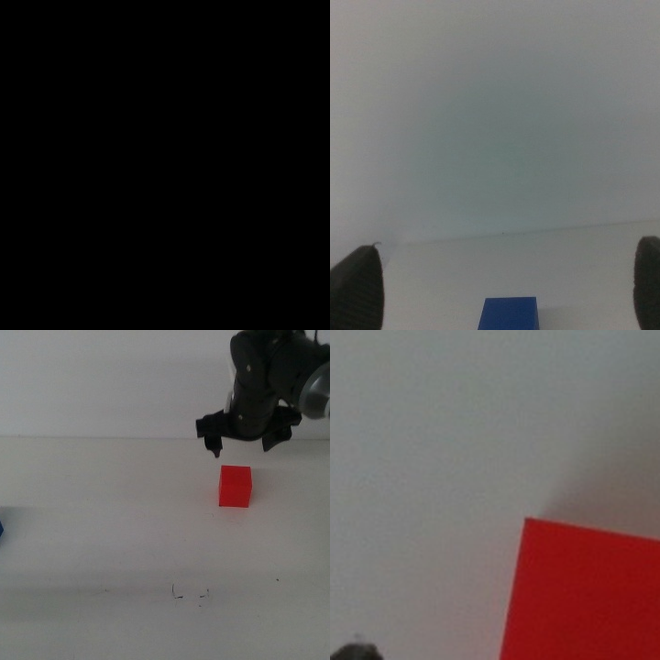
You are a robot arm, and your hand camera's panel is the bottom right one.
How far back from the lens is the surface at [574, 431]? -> 21.7cm
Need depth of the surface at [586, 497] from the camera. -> 21.6cm
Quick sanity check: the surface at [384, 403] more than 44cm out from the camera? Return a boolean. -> False
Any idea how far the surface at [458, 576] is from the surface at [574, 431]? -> 4.5cm
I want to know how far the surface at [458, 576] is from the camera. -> 21.8cm
